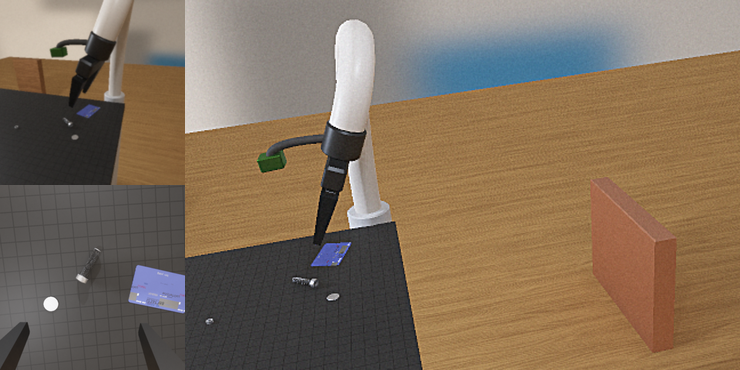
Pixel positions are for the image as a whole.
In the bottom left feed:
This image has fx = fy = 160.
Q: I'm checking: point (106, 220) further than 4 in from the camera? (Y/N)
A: Y
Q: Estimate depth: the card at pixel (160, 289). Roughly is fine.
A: 23 cm
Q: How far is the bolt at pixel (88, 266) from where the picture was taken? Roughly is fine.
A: 21 cm
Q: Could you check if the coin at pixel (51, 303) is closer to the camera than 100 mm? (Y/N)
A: N
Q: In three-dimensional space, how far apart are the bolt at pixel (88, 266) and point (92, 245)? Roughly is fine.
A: 3 cm
